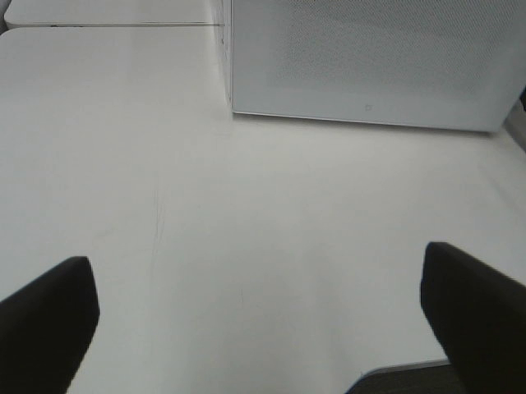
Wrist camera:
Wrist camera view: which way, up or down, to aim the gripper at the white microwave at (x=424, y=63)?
Up from the camera's view.

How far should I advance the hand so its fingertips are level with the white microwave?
0.394 m in the pointing direction.

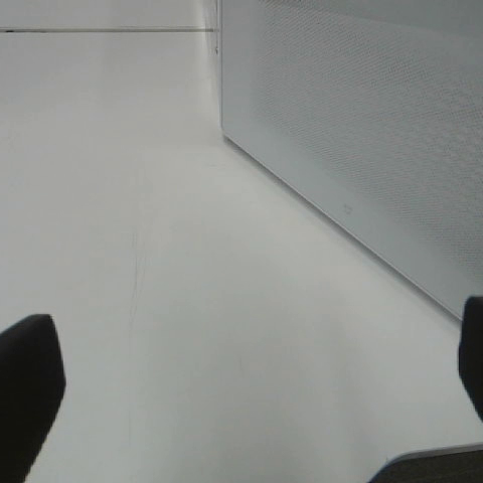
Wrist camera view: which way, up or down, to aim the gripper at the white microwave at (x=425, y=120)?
Up from the camera's view.

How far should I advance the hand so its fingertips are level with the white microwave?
0.225 m in the pointing direction.

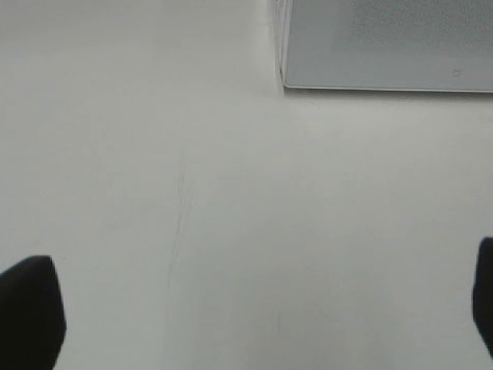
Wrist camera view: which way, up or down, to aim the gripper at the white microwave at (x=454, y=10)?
Up from the camera's view.

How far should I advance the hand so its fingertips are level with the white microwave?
0.370 m in the pointing direction.

